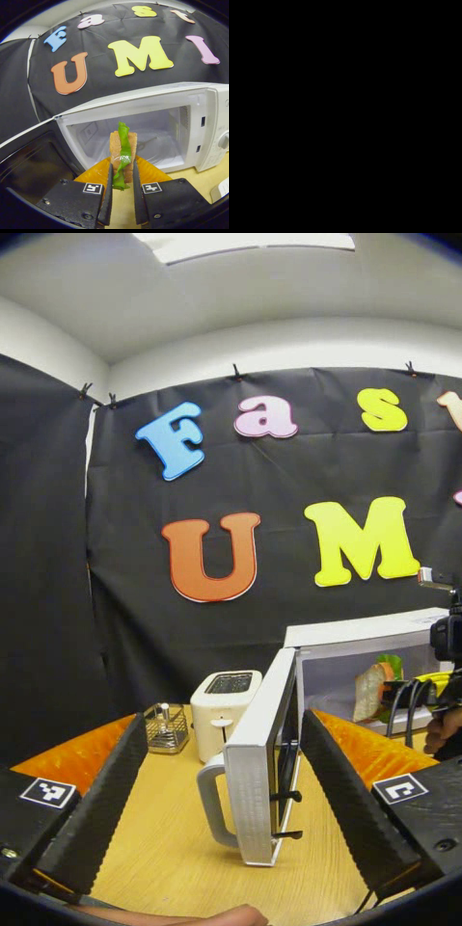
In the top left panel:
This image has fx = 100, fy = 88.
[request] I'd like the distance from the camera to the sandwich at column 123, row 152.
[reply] Approximately 11.5 cm.
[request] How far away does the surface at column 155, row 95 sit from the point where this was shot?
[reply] Approximately 15.4 cm.
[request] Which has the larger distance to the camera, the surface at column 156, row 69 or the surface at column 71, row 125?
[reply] The surface at column 156, row 69.
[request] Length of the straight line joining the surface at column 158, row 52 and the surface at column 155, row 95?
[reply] Approximately 49.6 cm.
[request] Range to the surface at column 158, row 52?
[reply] Approximately 43.6 cm.
